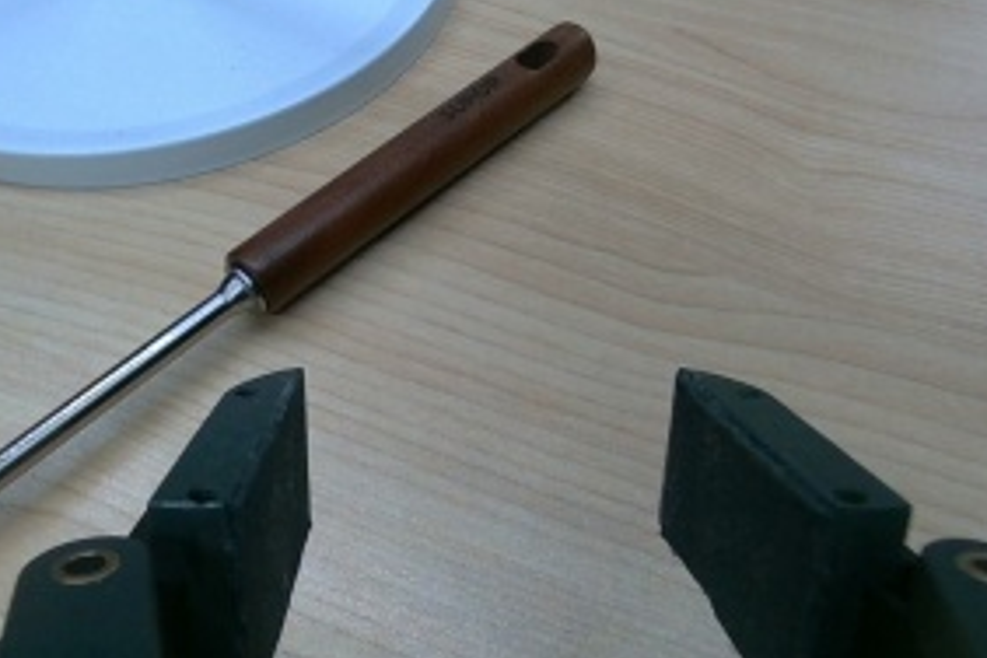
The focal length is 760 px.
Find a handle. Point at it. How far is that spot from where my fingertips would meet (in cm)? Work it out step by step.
Where the fingertips would meet: at (482, 422), depth ≈ 11.2 cm
Handle: at (400, 176), depth ≈ 19.1 cm
Ahead = object depth - fingertip depth = 19.1 - 11.2 = 7.9 cm
Right of the fingertips ≈ -1.4 cm
Down from the fingertips ≈ -5.7 cm
Total distance = sqrt(ahead^2 + right^2 + down^2) = sqrt(7.9^2 + (-1.4)^2 + (-5.7)^2) = 9.8 cm
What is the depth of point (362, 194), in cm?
18.7
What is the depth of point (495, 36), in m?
0.24
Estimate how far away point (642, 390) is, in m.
0.17
